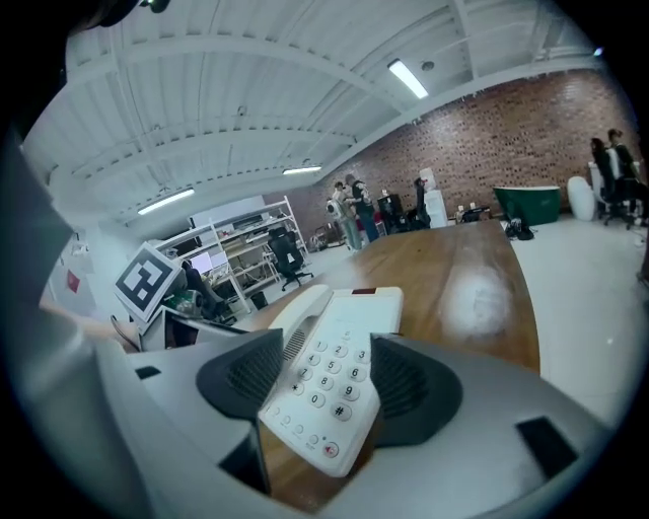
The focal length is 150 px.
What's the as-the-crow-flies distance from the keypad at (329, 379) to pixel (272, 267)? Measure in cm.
Around 360cm.
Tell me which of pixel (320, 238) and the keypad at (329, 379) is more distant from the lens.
Pixel (320, 238) is more distant.
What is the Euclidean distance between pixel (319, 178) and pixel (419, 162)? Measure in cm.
Around 319cm, point to point.
